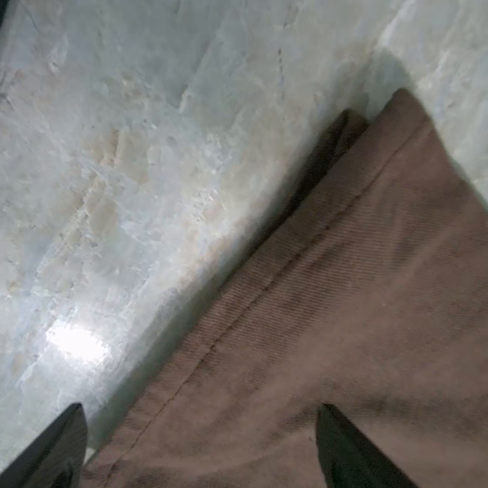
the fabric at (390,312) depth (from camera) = 14 cm.
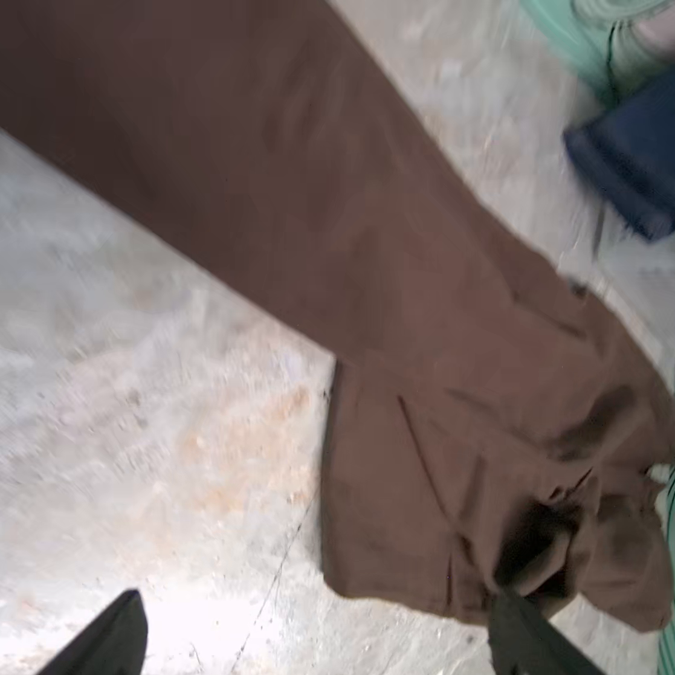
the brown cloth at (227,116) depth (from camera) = 25 cm.
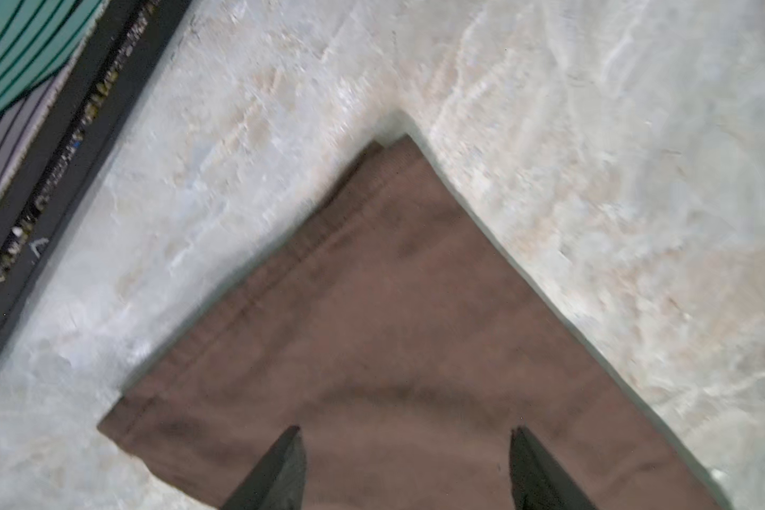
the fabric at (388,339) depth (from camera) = 23 cm.
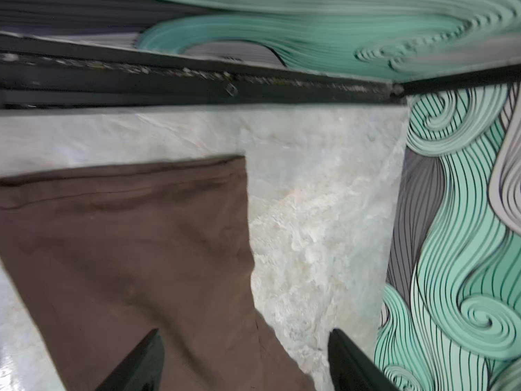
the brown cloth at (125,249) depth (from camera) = 22 cm.
